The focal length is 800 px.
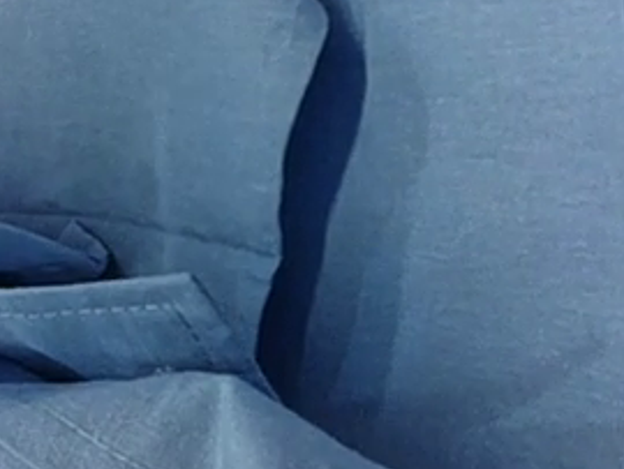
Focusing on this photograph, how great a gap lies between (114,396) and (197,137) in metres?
0.080

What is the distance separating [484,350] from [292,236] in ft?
0.165

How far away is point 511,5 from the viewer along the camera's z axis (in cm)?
14.1

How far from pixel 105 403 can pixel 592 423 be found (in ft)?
0.263

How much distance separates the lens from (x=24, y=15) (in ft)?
0.762

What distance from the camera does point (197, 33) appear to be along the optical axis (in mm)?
174

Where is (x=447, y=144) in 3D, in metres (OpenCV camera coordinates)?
(0.025, -0.017, 0.148)

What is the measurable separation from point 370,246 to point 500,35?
4.7 centimetres

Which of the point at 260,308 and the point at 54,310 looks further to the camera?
the point at 260,308

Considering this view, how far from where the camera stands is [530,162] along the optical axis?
0.452ft

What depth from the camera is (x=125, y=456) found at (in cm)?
11.0

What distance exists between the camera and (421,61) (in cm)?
15.2

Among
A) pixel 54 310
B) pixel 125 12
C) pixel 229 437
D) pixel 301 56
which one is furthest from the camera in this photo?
pixel 125 12

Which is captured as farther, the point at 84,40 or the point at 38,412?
the point at 84,40

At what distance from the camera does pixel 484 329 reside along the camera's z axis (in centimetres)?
14.0

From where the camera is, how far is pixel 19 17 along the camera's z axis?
235 millimetres

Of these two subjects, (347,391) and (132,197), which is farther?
(132,197)

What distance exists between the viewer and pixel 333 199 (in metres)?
0.163

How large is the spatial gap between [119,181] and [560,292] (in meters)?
0.119

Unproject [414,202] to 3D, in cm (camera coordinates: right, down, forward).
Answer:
(2.0, -0.6, 15.1)

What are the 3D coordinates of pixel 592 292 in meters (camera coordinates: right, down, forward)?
(0.048, 0.011, 0.130)

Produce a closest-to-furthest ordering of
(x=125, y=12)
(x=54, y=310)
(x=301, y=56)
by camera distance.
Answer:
(x=54, y=310)
(x=301, y=56)
(x=125, y=12)

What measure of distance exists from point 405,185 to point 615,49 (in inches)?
1.86
